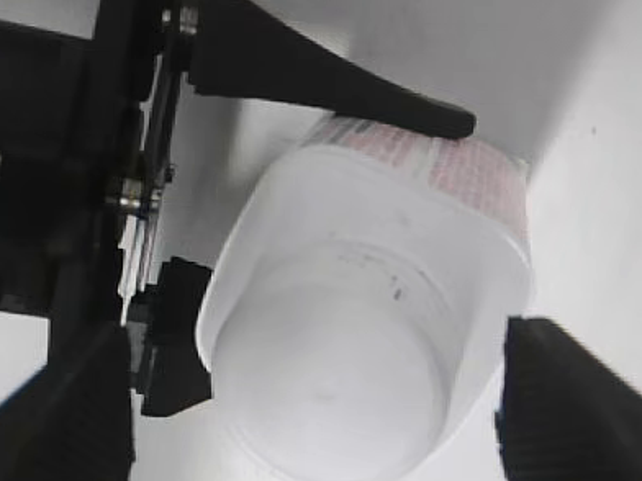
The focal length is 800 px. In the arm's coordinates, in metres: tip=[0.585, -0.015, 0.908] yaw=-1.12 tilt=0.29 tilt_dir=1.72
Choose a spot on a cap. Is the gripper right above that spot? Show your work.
Cap: at (331, 382)
Where the gripper would land: (318, 380)
Gap right in the picture: about 0.003 m
Gap up in the picture: about 0.001 m
Picture right, in the arm's axes = (cos(yaw), sin(yaw)) = (cos(-1.12), sin(-1.12)) = (0.436, -0.900)
Picture up, in the arm's axes = (-sin(yaw), cos(yaw)) = (0.900, 0.436)
Move = gap right * picture right + gap up * picture up = 0.003 * (0.436, -0.900) + 0.001 * (0.900, 0.436) = (0.002, -0.002) m
Target = tip + move = (0.585, -0.015) + (0.002, -0.002) = (0.587, -0.017) m
Length of the move = sqrt(0.002^2 + (-0.002)^2) = 0.003 m
Lined up (within 0.02 m)? 0.003 < 0.02, so yes
